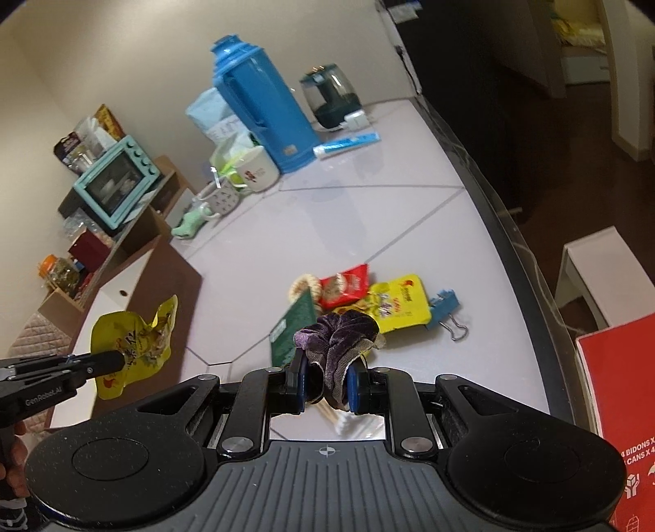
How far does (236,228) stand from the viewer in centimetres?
61.2

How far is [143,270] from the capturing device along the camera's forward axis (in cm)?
40.4

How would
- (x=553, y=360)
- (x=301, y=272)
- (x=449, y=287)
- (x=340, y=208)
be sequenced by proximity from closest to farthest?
(x=553, y=360) < (x=449, y=287) < (x=301, y=272) < (x=340, y=208)

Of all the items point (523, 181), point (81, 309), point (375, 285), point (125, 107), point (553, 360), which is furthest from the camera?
point (523, 181)

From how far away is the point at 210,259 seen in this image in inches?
22.88

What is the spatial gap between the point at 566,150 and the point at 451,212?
5.731 ft

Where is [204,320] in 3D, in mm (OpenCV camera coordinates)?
(-200, 59, 464)

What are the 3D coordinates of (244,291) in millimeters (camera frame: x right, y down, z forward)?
(-129, 11, 461)

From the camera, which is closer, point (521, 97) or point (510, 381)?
point (510, 381)

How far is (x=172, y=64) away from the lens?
0.96m

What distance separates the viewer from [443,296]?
11.15 inches

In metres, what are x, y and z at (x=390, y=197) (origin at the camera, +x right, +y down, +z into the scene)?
(0.095, -0.132, 0.446)

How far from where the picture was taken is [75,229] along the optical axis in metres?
0.93

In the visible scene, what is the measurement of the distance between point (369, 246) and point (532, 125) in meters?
2.11

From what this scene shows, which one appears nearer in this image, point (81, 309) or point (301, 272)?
point (301, 272)

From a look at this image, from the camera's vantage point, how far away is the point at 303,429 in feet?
0.91

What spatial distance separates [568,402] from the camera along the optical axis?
18.0 centimetres

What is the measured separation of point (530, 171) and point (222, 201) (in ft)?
5.22

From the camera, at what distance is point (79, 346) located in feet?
1.44

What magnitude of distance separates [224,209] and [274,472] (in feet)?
2.28

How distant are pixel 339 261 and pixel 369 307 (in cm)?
11.9

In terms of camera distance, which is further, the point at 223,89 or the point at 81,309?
the point at 81,309

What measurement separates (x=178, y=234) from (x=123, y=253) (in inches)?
31.48
